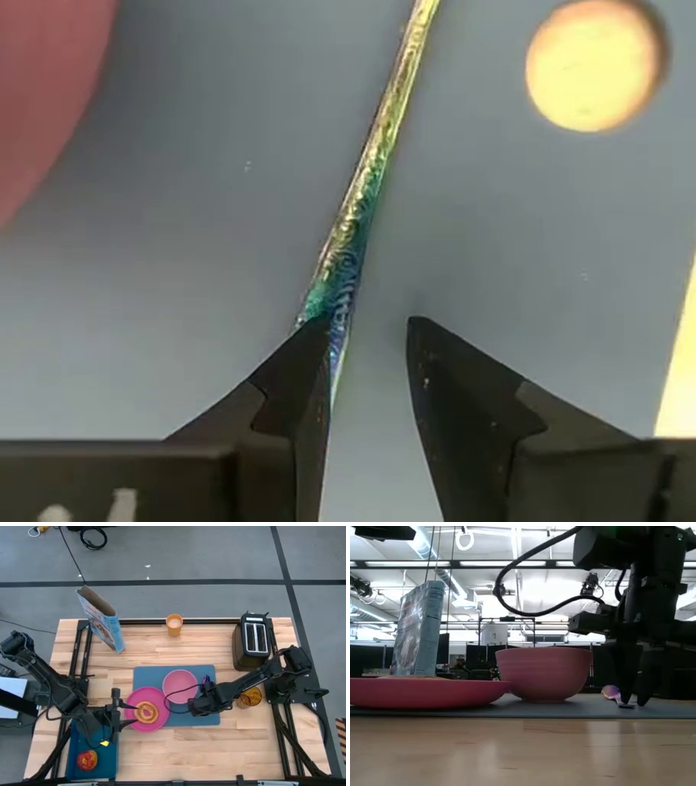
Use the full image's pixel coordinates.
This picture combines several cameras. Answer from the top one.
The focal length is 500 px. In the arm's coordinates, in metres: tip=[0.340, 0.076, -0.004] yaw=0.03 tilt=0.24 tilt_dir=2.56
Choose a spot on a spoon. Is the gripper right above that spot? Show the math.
Spoon: at (369, 186)
Going straight down, the gripper lands at: (376, 328)
Gap right in the picture ~ -0.002 m
Gap up in the picture ~ 0.032 m
Picture right, in the arm's axes = (cos(yaw), sin(yaw)) = (cos(0.03), sin(0.03)) = (1.000, 0.030)
Picture up, in the arm's axes = (-sin(yaw), cos(yaw)) = (-0.030, 1.000)
Move = gap right * picture right + gap up * picture up = -0.002 * (1.000, 0.030) + 0.032 * (-0.030, 1.000) = (-0.003, 0.032) m
New position = tip + move = (0.340, 0.076) + (-0.003, 0.032) = (0.337, 0.108) m
Length of the move = sqrt((-0.003)**2 + 0.032**2) = 0.032 m
Lined up (within 0.02 m)? 0.032 >= 0.02, so no
